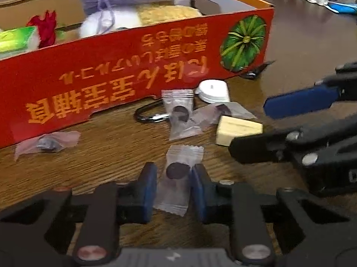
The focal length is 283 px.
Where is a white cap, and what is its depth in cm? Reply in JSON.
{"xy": [213, 91], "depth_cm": 24.1}
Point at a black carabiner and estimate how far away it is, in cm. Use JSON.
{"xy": [152, 113], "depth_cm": 22.5}
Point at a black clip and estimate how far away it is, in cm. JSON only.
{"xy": [255, 70], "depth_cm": 28.4}
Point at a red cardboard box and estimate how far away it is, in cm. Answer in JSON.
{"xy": [101, 91], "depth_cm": 20.7}
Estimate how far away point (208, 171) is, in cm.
17.8
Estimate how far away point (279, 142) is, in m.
0.142
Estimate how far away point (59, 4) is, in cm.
35.4
